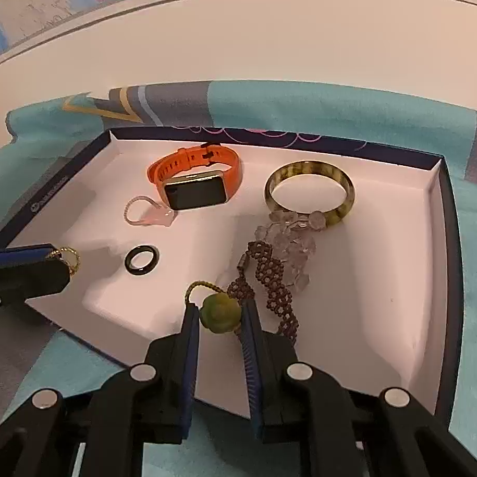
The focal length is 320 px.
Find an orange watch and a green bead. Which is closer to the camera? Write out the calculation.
Orange watch: at (199, 190), depth ≈ 21.7 cm
Green bead: at (220, 314), depth ≈ 12.3 cm
Compare the depths: 12.3 < 21.7
Answer: green bead
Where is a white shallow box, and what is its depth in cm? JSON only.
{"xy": [379, 312], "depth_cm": 14.7}
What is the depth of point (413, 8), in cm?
17.0
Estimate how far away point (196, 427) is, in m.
0.127
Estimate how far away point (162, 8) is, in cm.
26.4
